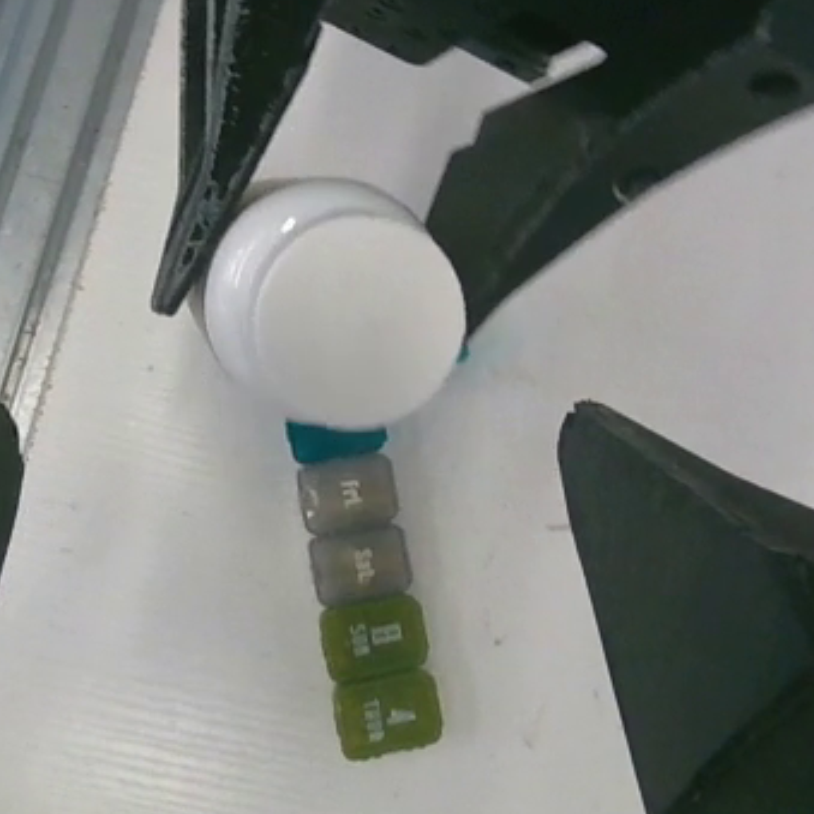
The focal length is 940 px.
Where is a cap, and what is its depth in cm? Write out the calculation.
Location: (332, 301)
Opposite edges: (226, 232), (446, 379)
Size in the image = √((446 − 226)² + (379 − 232)²) = 265 px
Real size ≈ 5.0 cm
Distance from the camera = focal length × real size ÷ size in the image = 940 × 5.0 ÷ 265 = 17.7 cm
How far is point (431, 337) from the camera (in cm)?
16.7
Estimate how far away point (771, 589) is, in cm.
8.6
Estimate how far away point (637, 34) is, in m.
0.174
